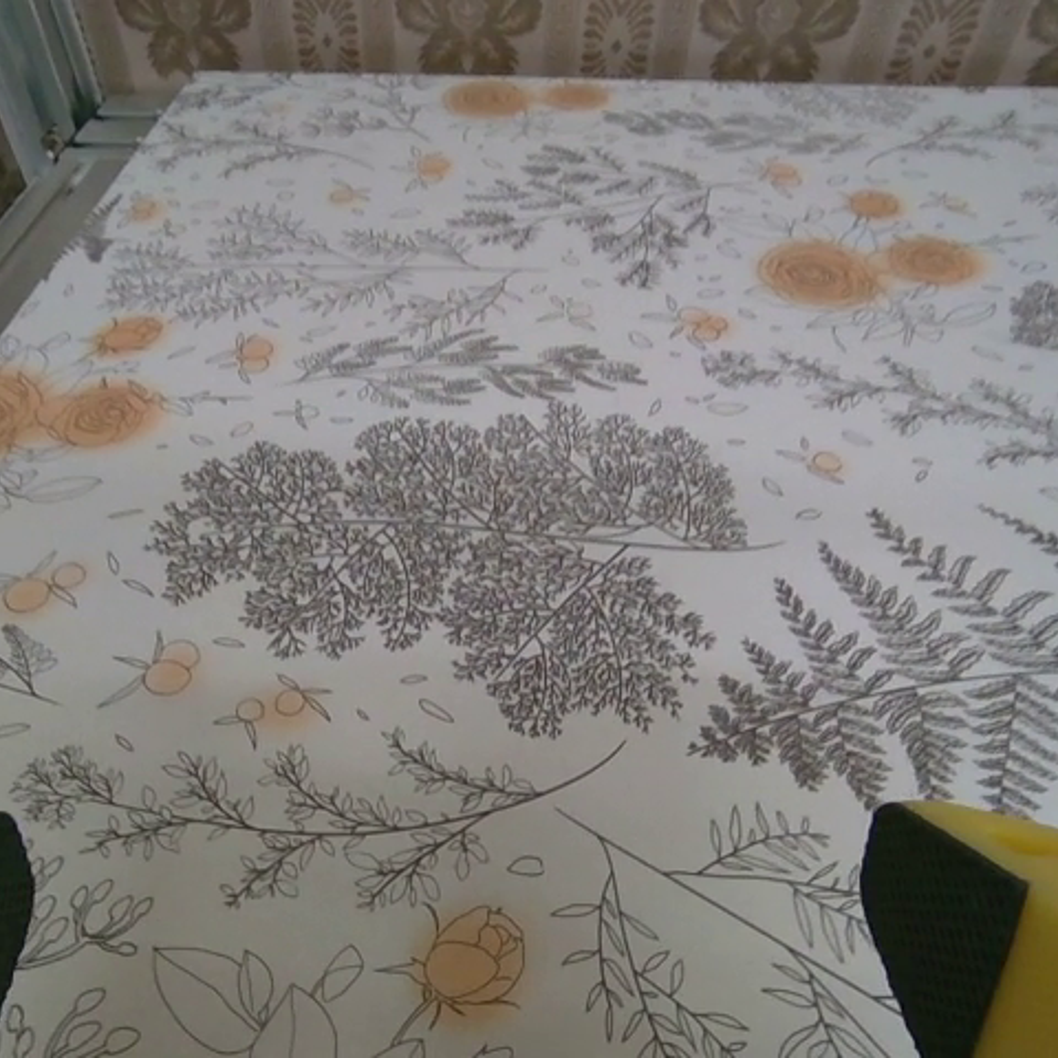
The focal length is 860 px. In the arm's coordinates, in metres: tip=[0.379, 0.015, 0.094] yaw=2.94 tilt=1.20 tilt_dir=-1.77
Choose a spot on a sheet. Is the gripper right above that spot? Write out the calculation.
Sheet: pixel (494, 505)
Where the gripper would land: (455, 1026)
Offset right in the picture ≈ 0.014 m
Offset up in the picture ≈ 0.124 m
Picture right, in the arm's axes = (cos(yaw), sin(yaw)) = (cos(2.94), sin(2.94)) = (-0.980, 0.200)
Picture up, in the arm's axes = (-sin(yaw), cos(yaw)) = (-0.200, -0.980)
Move = offset right * picture right + offset up * picture up = 0.014 * (-0.980, 0.200) + 0.124 * (-0.200, -0.980) = (-0.039, -0.119) m
Goal = tip + move = (0.379, 0.015) + (-0.039, -0.119) = (0.340, -0.104) m
Length of the move = sqrt((-0.039)^2 + (-0.119)^2) = 0.125 m
Lined up (within 0.02 m)? 0.125 >= 0.02, so no
